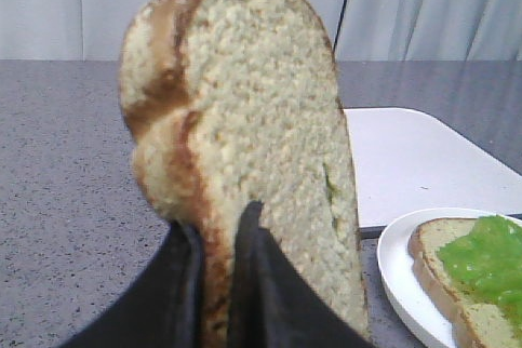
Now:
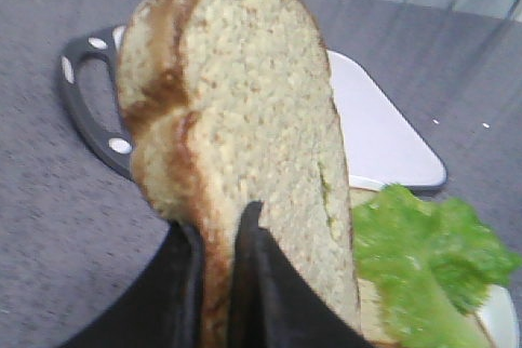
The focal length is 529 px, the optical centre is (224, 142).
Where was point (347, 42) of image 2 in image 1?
[417, 100]
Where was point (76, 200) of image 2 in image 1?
hidden
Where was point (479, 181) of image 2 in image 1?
out of view
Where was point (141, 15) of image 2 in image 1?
moved
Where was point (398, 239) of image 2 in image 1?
[512, 256]
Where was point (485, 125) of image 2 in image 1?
out of view
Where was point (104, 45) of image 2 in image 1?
hidden
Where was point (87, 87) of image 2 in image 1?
hidden
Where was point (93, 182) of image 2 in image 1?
hidden
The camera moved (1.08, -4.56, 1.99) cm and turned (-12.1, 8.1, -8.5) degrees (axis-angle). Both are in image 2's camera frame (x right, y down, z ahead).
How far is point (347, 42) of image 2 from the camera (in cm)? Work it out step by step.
Match in image 1: (417, 100)
Lens distortion: small
With the camera's turn undone = (417, 100) rotated by (12.1, -8.1, 8.5) degrees = (353, 12)
Disparity in y = 12 − 42 = -30 px
Pixels from centre = 12 − 142 = -130 px
Depth = (focal length × move down − pixels from centre × move ahead) ÷ disparity = (529 × (-4.56) − (-130) × 1.99) ÷ (-30) = (-2412.24 − (-258.7)) ÷ (-30) = -2153.54 ÷ (-30) = 71.8 cm
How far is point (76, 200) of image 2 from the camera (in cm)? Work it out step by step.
Match in image 1: hidden, so can't triangulate
Depth by eye ≈ 35.8 cm
